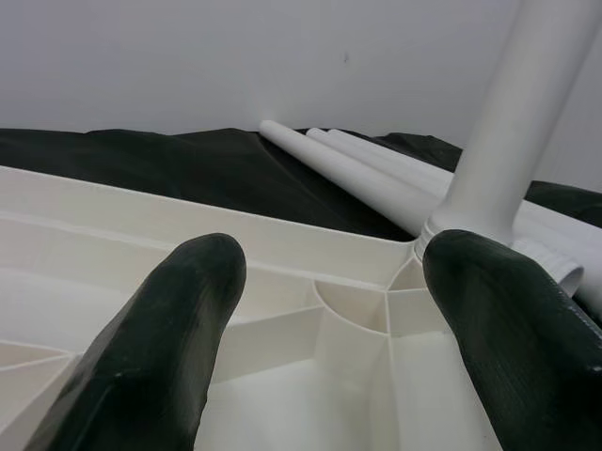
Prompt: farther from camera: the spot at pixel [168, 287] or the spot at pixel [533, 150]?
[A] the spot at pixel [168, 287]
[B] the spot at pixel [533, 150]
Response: [B]

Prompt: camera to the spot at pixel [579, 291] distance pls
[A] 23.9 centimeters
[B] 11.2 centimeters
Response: [A]

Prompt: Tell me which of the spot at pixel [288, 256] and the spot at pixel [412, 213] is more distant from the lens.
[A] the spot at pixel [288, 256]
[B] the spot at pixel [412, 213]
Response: [B]

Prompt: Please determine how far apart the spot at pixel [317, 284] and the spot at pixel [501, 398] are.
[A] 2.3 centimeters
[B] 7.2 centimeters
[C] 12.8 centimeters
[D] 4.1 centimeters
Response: [C]

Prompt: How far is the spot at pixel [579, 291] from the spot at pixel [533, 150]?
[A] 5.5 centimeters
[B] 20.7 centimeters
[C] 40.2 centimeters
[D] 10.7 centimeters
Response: [D]

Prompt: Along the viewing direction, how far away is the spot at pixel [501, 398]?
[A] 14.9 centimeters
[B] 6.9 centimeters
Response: [B]

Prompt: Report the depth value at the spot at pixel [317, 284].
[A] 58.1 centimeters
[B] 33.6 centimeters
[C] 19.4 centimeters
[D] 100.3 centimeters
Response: [C]

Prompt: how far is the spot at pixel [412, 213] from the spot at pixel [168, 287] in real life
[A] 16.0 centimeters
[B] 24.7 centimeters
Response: [B]

